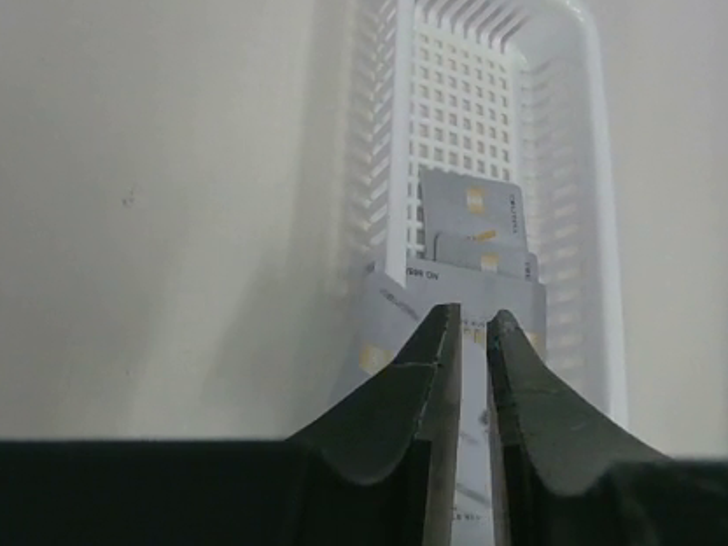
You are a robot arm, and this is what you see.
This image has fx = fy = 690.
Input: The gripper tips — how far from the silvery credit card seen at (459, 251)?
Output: Around 13.3 cm
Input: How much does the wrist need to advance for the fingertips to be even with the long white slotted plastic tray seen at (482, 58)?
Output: Around 19.4 cm
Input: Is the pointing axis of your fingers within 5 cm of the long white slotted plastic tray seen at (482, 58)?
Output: No
